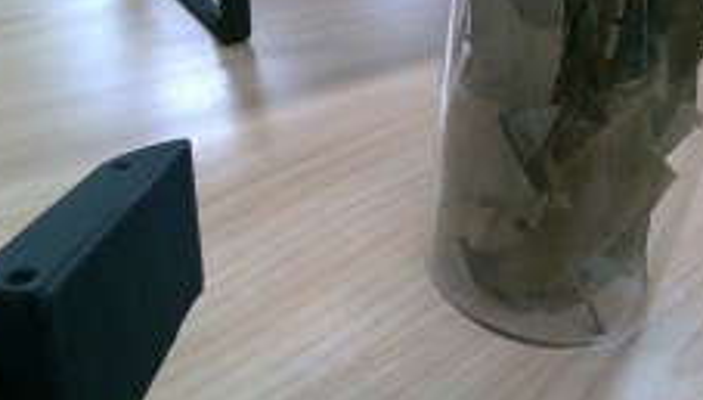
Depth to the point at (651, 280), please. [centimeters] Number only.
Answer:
16.7
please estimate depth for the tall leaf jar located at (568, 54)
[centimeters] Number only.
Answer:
12.9
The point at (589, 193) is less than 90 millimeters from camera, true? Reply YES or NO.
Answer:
NO
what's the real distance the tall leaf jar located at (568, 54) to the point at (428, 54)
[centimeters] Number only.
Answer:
16.9
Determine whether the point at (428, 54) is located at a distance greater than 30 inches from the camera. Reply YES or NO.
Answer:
NO
